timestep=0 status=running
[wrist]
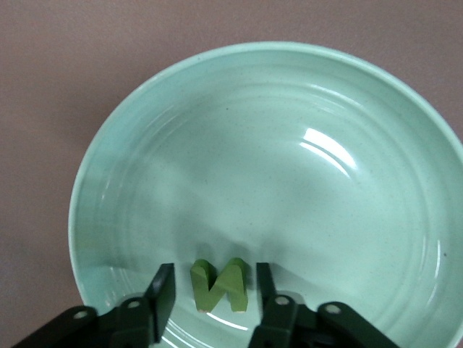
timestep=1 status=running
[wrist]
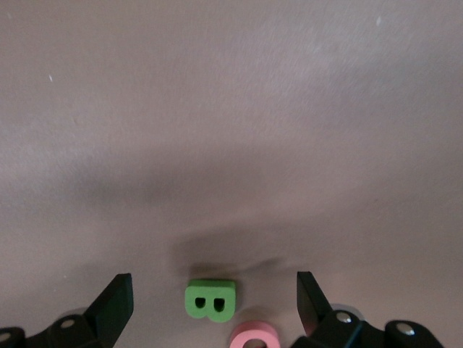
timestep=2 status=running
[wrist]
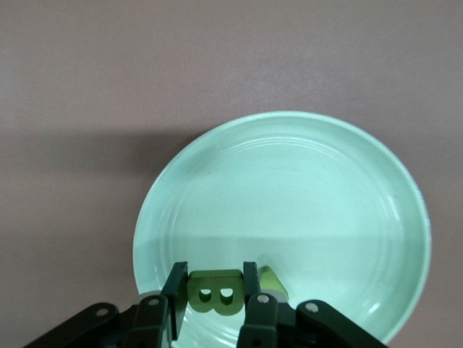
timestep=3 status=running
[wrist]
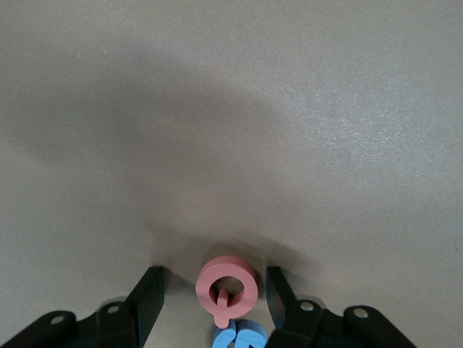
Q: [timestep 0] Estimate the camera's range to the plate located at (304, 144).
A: ~0.141 m
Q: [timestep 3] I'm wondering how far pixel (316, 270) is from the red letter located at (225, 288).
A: ~0.050 m
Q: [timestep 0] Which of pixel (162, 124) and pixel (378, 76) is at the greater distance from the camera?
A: pixel (162, 124)
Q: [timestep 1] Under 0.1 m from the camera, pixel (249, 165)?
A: nope
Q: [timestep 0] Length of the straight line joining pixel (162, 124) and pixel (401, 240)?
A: ~0.136 m
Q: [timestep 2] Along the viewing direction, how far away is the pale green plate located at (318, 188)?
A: ~0.197 m
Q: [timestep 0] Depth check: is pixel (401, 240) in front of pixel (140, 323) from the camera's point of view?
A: nope
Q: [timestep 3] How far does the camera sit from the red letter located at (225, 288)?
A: ~0.154 m
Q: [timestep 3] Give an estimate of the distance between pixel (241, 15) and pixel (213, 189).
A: ~0.081 m
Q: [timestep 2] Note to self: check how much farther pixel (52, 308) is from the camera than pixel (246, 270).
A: ~0.072 m
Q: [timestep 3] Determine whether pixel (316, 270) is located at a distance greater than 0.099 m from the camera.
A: yep
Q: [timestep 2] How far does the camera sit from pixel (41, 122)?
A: ~0.189 m
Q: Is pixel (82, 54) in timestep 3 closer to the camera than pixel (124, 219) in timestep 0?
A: yep
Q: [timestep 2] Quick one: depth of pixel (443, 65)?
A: ~0.184 m
